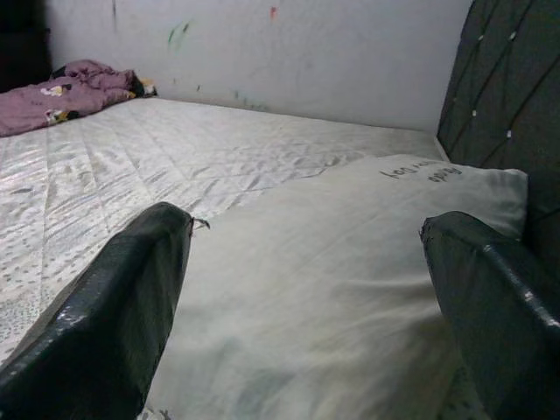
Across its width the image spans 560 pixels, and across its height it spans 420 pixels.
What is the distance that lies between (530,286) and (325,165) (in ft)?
3.067

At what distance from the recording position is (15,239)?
22.67 inches

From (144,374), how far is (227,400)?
0.208 m

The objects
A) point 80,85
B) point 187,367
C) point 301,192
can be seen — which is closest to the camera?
point 187,367

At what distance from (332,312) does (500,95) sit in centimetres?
71.6

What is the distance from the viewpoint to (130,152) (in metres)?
0.967

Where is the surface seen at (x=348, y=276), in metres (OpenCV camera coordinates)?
(0.059, 0.060, 0.304)

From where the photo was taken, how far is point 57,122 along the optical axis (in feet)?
3.880

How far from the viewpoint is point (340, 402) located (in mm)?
223

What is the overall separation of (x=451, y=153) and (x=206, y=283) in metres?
0.971

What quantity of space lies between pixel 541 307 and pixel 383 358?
0.687 feet

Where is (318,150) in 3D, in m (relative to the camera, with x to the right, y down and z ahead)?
(0.122, -0.174, 1.111)

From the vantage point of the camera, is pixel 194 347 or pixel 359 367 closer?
pixel 359 367

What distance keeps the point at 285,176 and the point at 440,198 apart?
500 mm

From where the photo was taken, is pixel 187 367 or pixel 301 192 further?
pixel 301 192

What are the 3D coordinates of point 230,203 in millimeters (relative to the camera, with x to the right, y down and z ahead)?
(-103, -5, 747)

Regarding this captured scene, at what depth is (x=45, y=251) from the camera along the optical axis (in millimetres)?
552

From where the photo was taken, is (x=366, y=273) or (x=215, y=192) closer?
(x=366, y=273)

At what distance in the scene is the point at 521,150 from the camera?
60.9cm

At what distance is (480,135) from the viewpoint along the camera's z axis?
83.1 cm

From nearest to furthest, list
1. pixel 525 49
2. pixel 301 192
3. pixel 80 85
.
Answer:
pixel 301 192 < pixel 525 49 < pixel 80 85

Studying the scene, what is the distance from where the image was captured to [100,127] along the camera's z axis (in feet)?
3.860

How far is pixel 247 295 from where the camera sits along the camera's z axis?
11.67 inches
